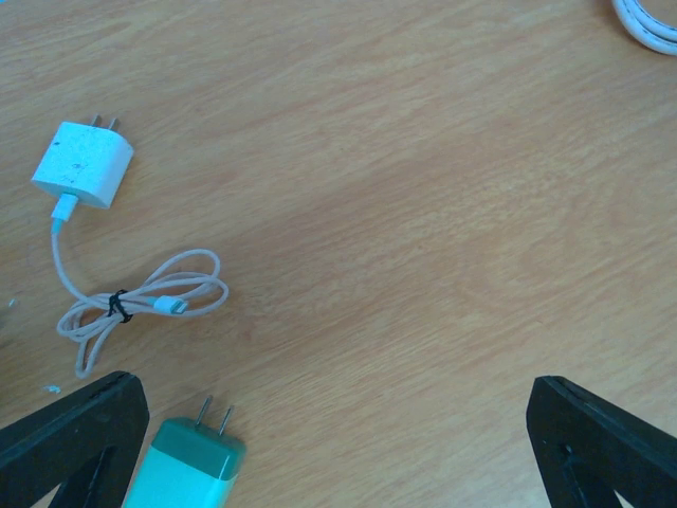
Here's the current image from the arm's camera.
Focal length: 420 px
camera range to the surface at (640, 236)	246 mm
the surface at (614, 443) to the surface at (349, 233) straight line	194 mm
the surface at (349, 233) camera depth	252 mm
distance camera to the surface at (436, 78)	288 mm
range delta the surface at (25, 347) minus the surface at (614, 443)	168 mm
the surface at (640, 236)–the surface at (25, 347) distance	366 mm
real distance the surface at (518, 385) to the surface at (436, 78)	206 mm
the surface at (351, 425) distance from viewpoint	217 mm
